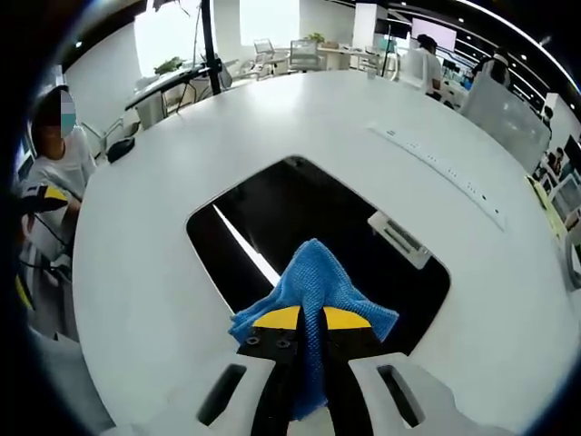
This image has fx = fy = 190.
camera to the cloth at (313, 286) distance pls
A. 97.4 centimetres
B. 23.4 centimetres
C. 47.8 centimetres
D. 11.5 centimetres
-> D
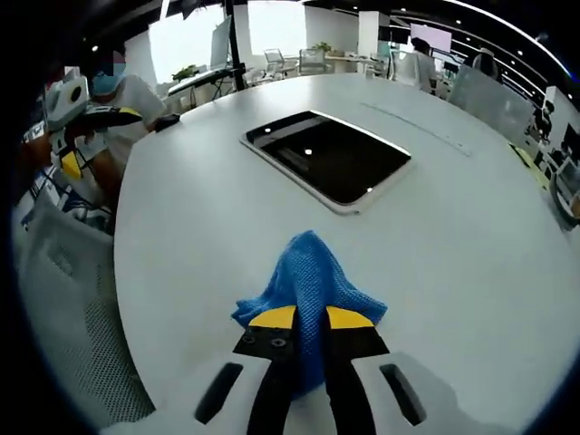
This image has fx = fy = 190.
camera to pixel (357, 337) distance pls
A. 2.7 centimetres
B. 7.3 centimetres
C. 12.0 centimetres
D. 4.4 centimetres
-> B
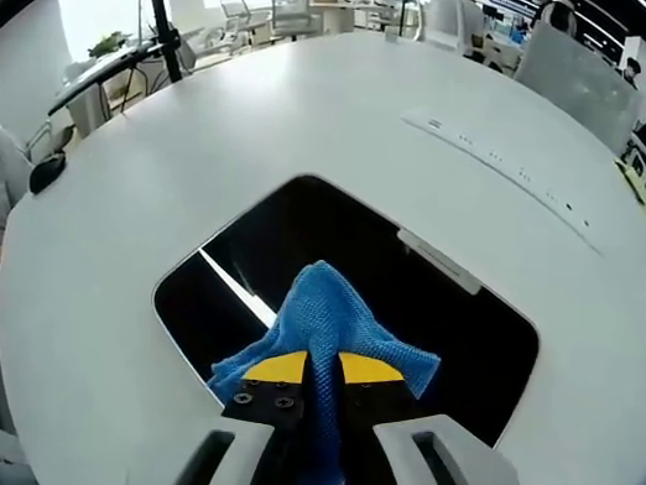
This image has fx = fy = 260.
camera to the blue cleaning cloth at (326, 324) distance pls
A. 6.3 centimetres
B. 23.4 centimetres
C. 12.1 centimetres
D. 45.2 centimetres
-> C
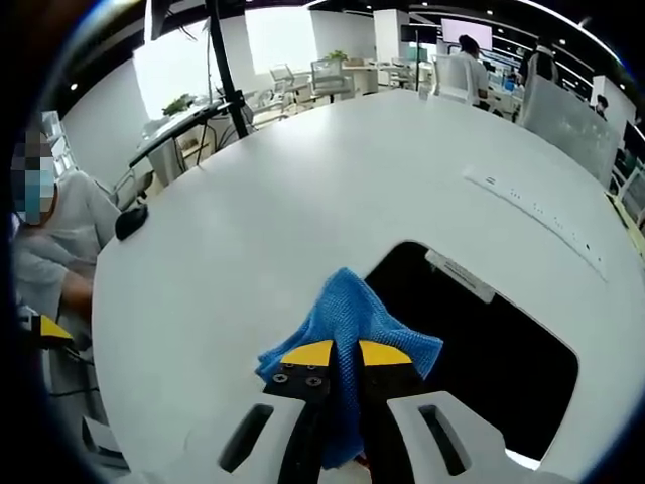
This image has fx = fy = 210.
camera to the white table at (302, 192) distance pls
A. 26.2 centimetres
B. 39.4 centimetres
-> A
